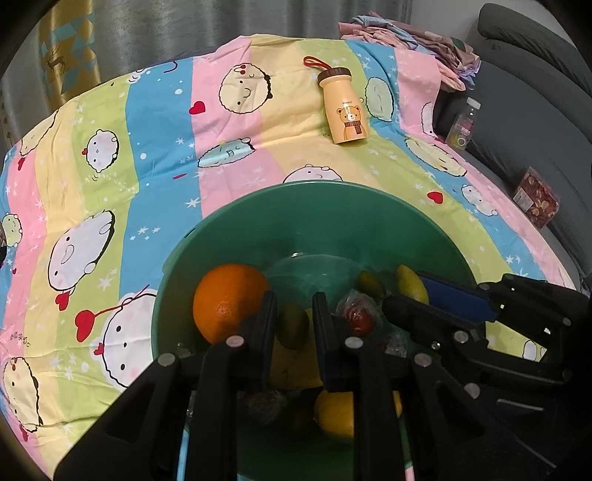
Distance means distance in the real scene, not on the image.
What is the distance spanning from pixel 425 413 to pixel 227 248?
0.529 feet

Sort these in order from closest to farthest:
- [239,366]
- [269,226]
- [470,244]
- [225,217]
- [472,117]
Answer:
[239,366] → [225,217] → [269,226] → [470,244] → [472,117]

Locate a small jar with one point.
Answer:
(464, 123)

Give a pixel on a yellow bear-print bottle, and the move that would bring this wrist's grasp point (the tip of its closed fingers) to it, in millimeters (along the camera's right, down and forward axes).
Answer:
(343,107), offset (79, -259, 196)

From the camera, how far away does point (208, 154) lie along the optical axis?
1.163 feet

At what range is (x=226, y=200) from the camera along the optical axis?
0.900 feet

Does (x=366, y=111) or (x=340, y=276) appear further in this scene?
(x=366, y=111)

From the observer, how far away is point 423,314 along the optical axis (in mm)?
91

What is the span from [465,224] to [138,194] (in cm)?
50.8

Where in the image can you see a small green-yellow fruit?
(292, 326)

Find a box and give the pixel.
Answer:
[534, 197]

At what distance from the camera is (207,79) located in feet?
0.948

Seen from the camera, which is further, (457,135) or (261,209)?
(457,135)

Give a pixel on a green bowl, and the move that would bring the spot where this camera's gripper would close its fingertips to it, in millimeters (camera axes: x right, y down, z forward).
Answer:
[333, 218], offset (31, -55, 62)

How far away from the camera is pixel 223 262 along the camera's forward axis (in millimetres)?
169

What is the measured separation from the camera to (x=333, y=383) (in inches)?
2.64

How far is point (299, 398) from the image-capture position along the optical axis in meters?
0.134

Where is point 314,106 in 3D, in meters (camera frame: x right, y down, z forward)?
(0.033, -0.253, 0.368)

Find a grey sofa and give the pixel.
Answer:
(536, 122)

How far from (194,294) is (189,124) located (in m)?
0.303

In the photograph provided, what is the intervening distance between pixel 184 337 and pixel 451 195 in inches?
15.61

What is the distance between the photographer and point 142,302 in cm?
18.7

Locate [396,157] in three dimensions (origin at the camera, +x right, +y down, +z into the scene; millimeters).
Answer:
(178, -152, 360)
